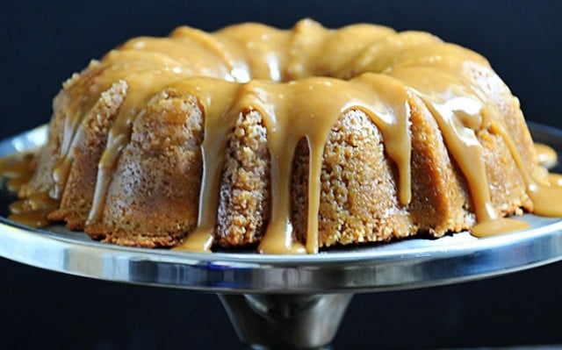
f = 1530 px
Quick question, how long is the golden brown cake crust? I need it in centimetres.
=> Approximately 23.5 centimetres
